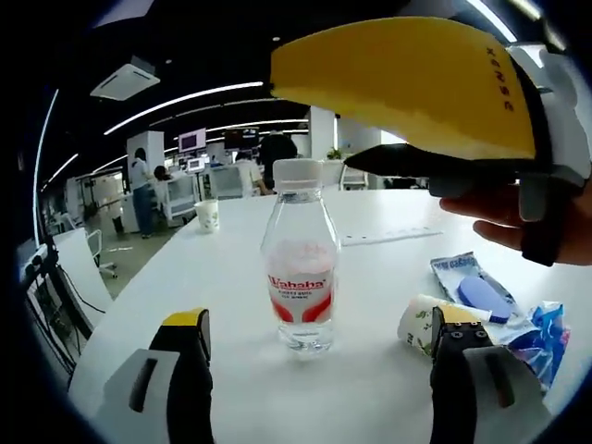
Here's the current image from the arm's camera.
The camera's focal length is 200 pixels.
The nearer to the camera, of the surface at (x=205, y=294) and the surface at (x=326, y=179), is the surface at (x=205, y=294).
The nearer to the camera, of the surface at (x=281, y=141) and the surface at (x=416, y=317), is the surface at (x=416, y=317).
The nearer to the camera, of the surface at (x=434, y=305) and the surface at (x=354, y=137), is the surface at (x=434, y=305).
The camera is separated from the surface at (x=213, y=184) by 2.4 metres.
The direct distance between the surface at (x=434, y=305) and the surface at (x=281, y=141) works out to 2.6 metres.
